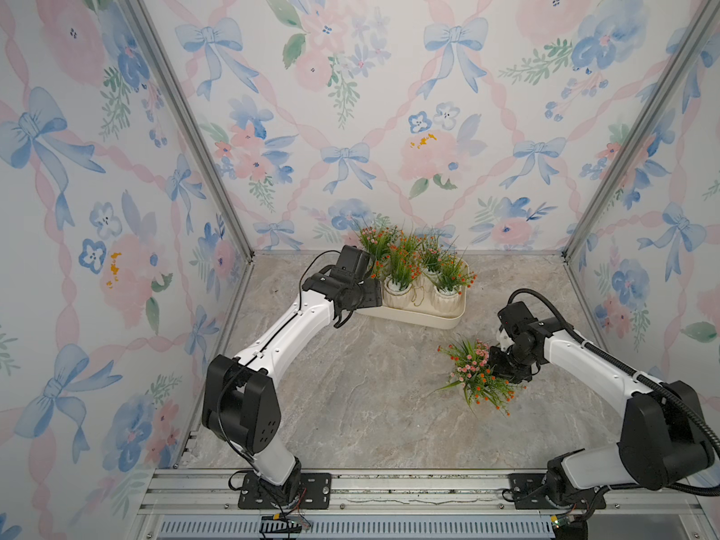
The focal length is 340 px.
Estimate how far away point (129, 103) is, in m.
0.70
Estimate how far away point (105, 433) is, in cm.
64.4
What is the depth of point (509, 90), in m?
0.85
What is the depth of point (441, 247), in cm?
105.8
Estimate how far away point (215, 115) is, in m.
0.89
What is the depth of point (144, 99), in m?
0.75
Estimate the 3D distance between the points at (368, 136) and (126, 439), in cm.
92.2
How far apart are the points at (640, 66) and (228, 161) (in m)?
1.10
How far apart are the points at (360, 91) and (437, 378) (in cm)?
78.6
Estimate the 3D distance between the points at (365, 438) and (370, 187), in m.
0.73
